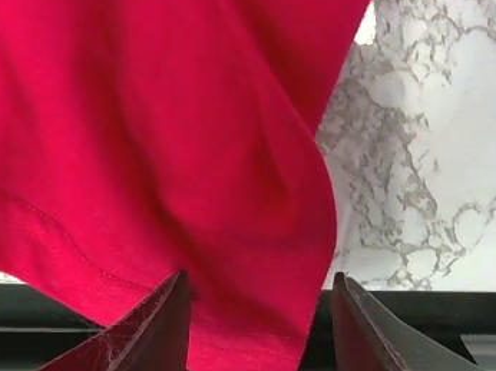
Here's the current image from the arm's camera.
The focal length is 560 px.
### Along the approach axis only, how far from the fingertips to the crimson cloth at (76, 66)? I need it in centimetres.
3.3 cm.

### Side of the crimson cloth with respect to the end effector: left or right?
Left.

